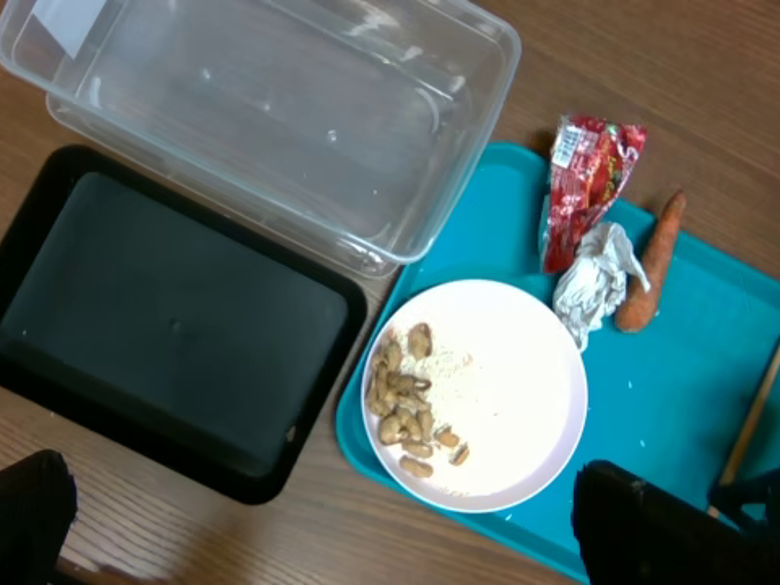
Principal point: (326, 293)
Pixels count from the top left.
**Question:** What are the camera-frame x, y, z coordinates of the red snack wrapper, in cm? The axes are x right, y down, z forward.
**Answer:** (21.9, -11.4, 42.4)

